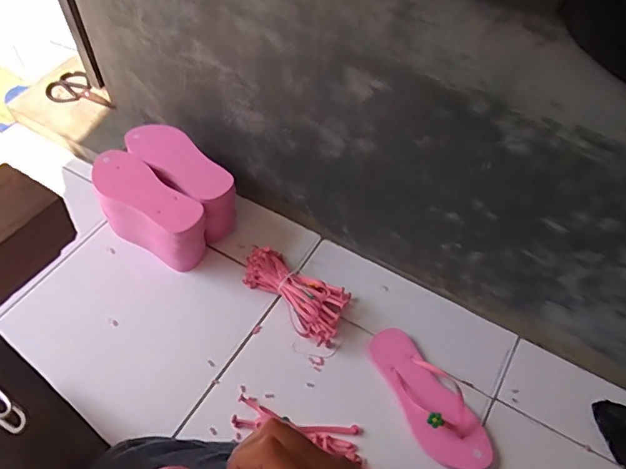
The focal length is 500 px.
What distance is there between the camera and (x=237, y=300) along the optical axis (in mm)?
893

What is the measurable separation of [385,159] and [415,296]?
0.276 m

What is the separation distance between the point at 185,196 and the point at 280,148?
181 millimetres

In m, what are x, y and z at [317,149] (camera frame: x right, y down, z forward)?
(0.008, -0.138, 0.813)

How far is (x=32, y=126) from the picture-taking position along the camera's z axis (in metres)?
1.118

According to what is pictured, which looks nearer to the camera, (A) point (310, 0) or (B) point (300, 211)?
(A) point (310, 0)

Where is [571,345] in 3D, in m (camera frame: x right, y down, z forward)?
(0.410, 0.177, 0.790)

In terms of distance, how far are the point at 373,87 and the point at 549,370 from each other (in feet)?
1.767

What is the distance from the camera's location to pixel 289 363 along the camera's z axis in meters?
0.823

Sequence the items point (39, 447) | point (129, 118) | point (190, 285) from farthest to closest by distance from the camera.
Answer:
point (129, 118) > point (190, 285) > point (39, 447)

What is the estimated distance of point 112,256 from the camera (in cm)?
94.1

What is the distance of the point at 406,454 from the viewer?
73.1 cm

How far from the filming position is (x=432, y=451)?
28.64 inches

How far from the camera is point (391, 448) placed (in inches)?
28.97

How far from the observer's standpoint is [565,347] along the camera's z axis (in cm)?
80.1

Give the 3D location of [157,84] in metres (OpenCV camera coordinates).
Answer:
(-0.294, -0.284, 0.942)

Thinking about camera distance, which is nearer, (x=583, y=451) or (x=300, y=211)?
(x=583, y=451)

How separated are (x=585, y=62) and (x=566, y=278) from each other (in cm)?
33.4

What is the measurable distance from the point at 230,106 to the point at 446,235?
42.5 centimetres

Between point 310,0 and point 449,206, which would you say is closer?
point 310,0

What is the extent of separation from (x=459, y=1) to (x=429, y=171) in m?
0.247

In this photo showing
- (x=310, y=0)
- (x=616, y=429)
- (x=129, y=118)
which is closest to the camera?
(x=310, y=0)

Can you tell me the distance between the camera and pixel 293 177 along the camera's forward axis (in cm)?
89.6
